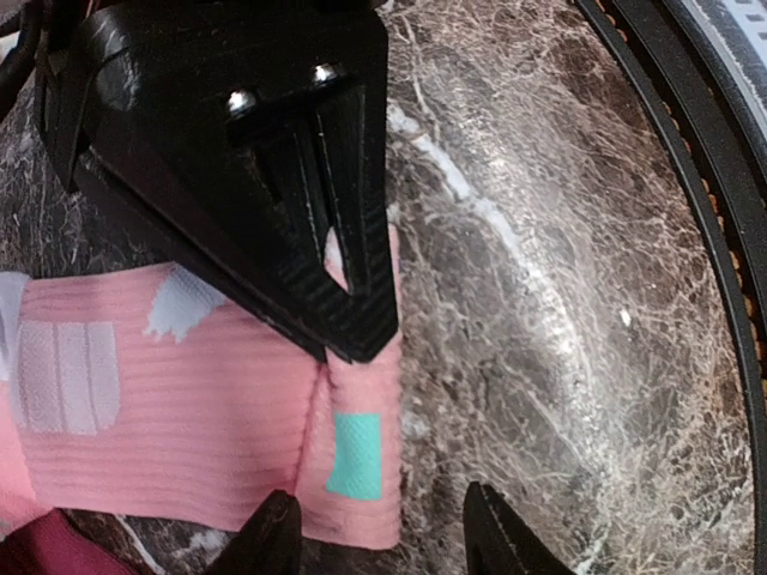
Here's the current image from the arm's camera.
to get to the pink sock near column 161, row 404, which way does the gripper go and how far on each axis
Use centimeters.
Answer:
left 7.0 cm; up 0.7 cm; forward 2.8 cm
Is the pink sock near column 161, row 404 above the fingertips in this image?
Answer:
yes
